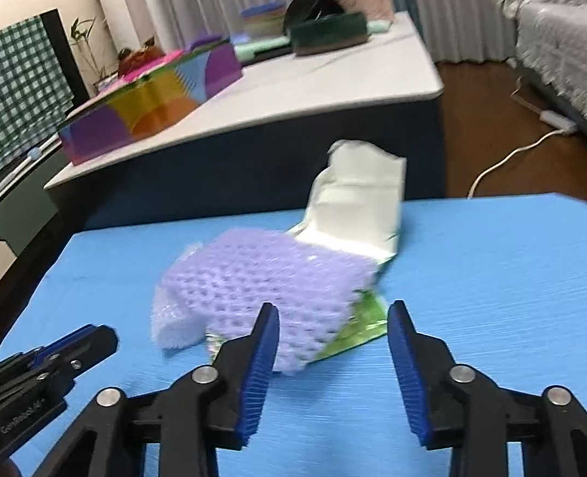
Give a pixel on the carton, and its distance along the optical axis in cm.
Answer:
[356,206], 25.1 cm

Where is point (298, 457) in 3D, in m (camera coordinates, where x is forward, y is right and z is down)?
(0.153, -0.001, 0.118)

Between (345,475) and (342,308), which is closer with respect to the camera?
(345,475)

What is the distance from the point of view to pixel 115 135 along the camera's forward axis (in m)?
0.378

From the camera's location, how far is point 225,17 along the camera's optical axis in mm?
1825

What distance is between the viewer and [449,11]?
146.5cm

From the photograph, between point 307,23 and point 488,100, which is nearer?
point 307,23

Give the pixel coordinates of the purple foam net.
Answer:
[256,287]

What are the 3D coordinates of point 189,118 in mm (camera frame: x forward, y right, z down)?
(373, -128, -143)

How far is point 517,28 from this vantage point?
1093 millimetres

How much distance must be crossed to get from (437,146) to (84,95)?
1.802m

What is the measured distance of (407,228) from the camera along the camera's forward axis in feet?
0.854

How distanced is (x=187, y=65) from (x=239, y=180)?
0.199m

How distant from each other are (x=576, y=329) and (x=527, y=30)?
4.598 feet

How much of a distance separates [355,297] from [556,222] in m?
0.182

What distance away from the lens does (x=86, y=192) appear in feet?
1.364

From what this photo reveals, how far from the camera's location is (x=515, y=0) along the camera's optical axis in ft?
3.028

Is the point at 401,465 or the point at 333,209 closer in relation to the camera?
the point at 401,465

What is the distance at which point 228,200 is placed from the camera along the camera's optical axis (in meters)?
0.345
